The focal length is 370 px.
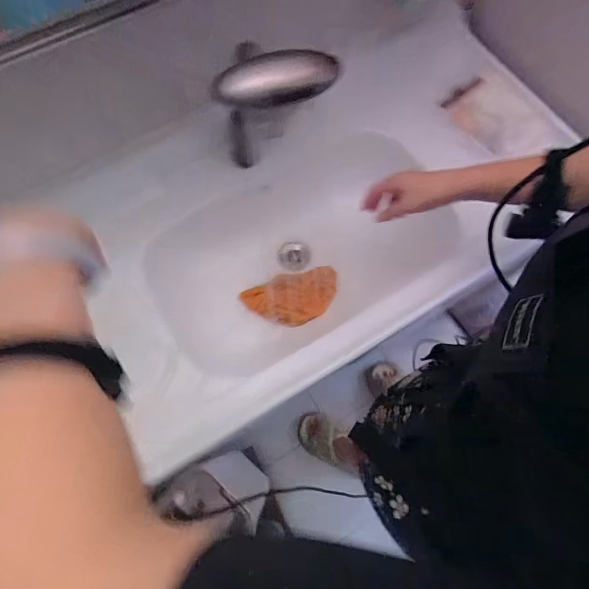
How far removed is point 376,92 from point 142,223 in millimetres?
485

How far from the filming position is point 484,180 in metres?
0.46

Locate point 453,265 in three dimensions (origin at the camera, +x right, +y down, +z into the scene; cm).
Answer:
(26.5, -4.8, 61.9)

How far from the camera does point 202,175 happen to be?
66.7 centimetres

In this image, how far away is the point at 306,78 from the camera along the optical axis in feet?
1.23

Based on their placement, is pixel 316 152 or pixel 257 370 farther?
pixel 316 152

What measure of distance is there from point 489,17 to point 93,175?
69.4 cm

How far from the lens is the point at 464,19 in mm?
609

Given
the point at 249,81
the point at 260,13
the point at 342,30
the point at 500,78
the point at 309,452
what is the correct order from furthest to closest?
the point at 309,452 > the point at 500,78 > the point at 342,30 > the point at 260,13 > the point at 249,81

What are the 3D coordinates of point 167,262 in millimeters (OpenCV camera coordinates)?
(-237, -60, 695)

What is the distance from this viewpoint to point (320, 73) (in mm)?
375

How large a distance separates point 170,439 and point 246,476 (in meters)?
0.67

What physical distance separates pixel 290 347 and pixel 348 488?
710mm

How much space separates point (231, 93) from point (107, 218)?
376 mm

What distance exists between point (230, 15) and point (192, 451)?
0.62 meters

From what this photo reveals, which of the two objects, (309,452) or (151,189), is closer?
(151,189)

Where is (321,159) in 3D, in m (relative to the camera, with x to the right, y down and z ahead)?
(0.051, -0.255, 0.703)

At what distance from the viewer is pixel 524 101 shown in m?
0.67

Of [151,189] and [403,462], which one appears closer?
[403,462]

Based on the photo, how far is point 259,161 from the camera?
68.0cm

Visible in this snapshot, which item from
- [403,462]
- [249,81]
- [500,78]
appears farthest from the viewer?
[500,78]

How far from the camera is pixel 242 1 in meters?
0.51

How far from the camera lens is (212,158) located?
65.5 centimetres
